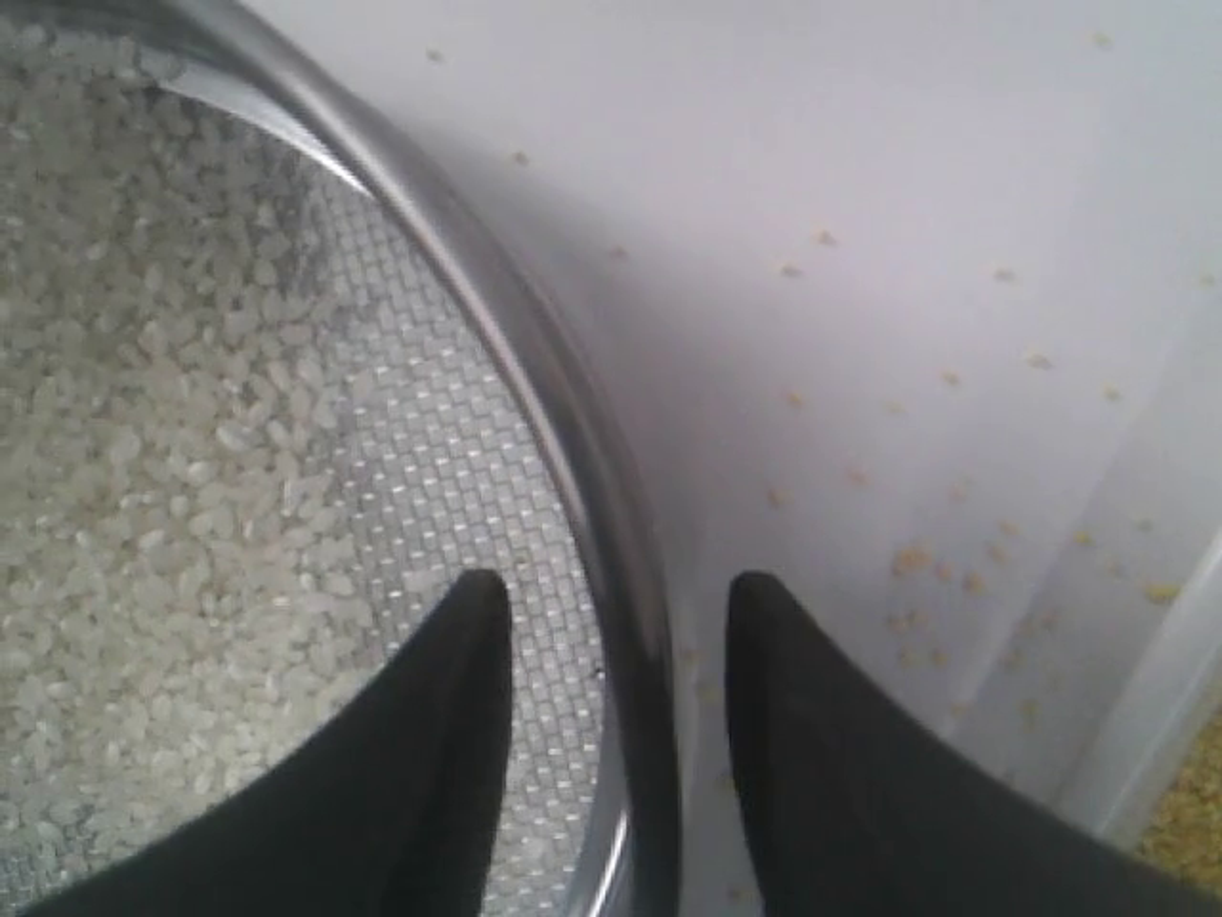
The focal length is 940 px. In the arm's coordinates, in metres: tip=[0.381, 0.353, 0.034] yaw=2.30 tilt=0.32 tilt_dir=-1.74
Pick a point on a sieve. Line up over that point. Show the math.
Sieve: at (472, 453)
Going straight down, the gripper lands at: (626, 628)
Gap right in the image ≈ -0.023 m
Gap up in the image ≈ 0.025 m
Image right, in the arm's axes = (cos(yaw), sin(yaw)) = (cos(2.30), sin(2.30)) = (-0.666, 0.746)
Image up, in the arm's axes = (-sin(yaw), cos(yaw)) = (-0.746, -0.666)
Move = gap right * image right + gap up * image up = -0.023 * (-0.666, 0.746) + 0.025 * (-0.746, -0.666) = (-0.003, -0.034) m
New position = tip + move = (0.381, 0.353) + (-0.003, -0.034) = (0.378, 0.319) m
Length of the move = sqrt((-0.003)^2 + (-0.034)^2) = 0.034 m
Lined up already (within 0.02 m)? 0.034 >= 0.02, so no
